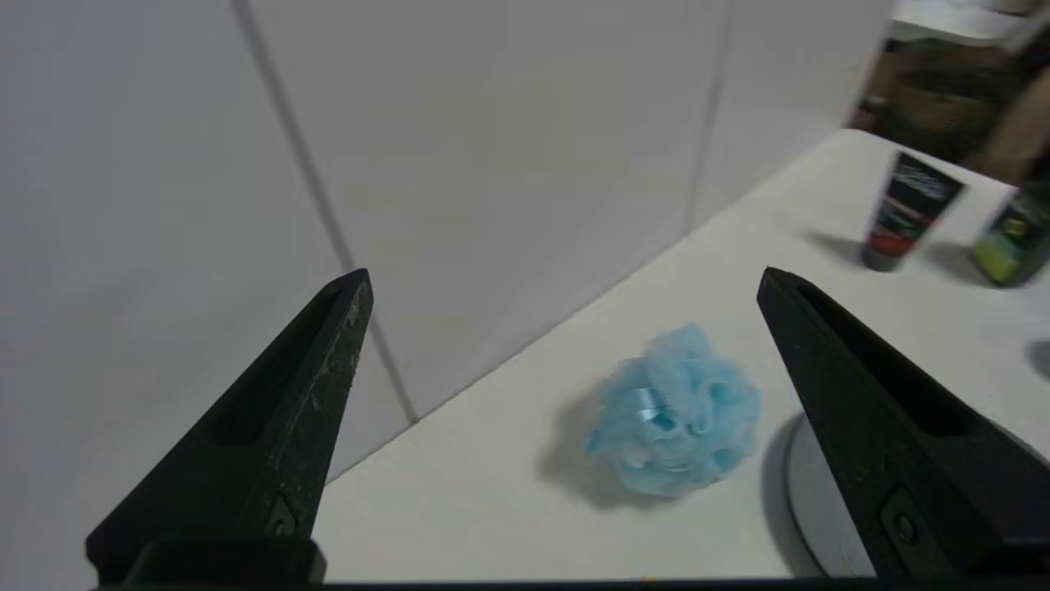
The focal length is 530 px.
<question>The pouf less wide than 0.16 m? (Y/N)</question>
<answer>Y</answer>
